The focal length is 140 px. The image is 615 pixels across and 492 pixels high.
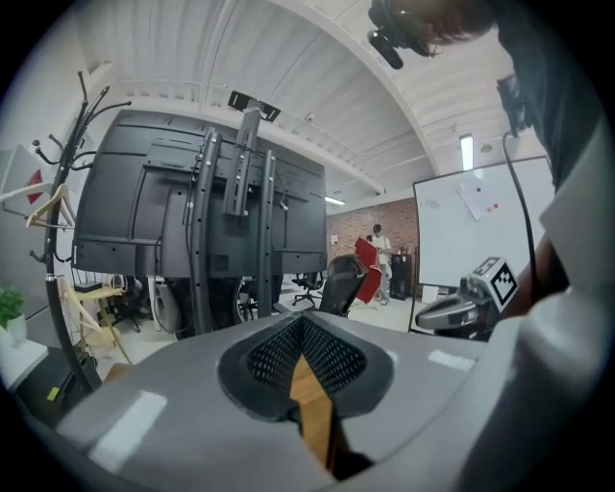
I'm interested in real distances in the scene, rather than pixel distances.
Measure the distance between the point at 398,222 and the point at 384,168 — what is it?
144.0 cm

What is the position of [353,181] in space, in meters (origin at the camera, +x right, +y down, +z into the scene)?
(1.113, -1.450, 3.094)

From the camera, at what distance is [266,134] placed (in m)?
1.742

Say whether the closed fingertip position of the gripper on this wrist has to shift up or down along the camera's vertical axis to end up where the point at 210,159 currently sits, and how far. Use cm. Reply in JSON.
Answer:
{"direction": "up", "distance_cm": 31.7}

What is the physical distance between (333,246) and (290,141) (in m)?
3.282

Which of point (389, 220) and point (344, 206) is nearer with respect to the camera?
point (389, 220)

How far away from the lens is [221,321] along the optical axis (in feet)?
2.737

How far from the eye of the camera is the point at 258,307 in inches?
18.15

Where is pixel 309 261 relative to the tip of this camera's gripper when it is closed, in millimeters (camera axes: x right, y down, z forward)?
(17, 37, 609)

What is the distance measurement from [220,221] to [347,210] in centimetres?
426.7

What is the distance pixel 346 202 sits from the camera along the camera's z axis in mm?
4336

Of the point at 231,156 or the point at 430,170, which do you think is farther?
the point at 430,170

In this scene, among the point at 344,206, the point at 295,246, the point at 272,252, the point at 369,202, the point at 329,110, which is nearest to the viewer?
the point at 272,252

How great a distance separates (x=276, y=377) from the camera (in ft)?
0.240

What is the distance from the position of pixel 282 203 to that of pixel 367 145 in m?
2.503

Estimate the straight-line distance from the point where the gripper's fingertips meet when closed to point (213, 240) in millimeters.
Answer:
477

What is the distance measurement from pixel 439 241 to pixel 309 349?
120.9 cm

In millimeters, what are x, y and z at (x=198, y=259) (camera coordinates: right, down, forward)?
(-292, 44, 345)

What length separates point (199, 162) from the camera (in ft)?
1.245

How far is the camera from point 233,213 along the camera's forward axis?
448 mm

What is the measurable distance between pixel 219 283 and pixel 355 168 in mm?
3133

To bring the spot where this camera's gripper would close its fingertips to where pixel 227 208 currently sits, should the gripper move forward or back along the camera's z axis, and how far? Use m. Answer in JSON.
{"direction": "forward", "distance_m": 0.327}

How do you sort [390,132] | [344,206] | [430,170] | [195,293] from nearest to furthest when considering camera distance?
[195,293] < [390,132] < [430,170] < [344,206]

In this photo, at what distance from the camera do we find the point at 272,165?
49.4 cm

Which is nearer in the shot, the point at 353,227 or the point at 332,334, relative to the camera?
the point at 332,334

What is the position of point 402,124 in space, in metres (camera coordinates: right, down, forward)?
(1.401, -1.725, 1.494)

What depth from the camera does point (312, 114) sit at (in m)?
1.573
